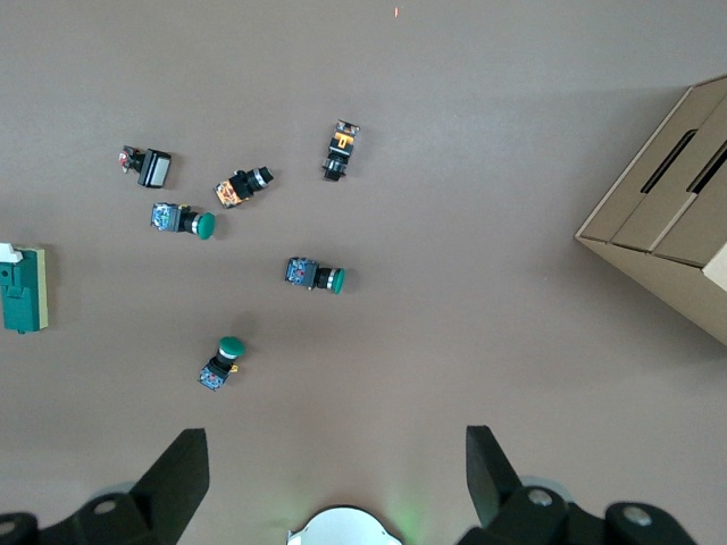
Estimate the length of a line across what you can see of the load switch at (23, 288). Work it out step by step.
Actual span ≈ 12.5 cm
Edges: (21, 248), (26, 333)
Span in the image = √((26 - 21)² + (333 - 248)²) = 85 px
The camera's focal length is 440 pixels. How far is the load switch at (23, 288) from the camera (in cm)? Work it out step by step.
Depth = focal length · actual span / span in the image = 440 · 12.5 / 85 = 64.7 cm
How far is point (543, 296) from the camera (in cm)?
63.3
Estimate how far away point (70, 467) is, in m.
0.713
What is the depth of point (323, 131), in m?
0.598
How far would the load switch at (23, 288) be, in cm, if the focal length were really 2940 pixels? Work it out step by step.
Depth = focal length · actual span / span in the image = 2940 · 12.5 / 85 = 432.4 cm
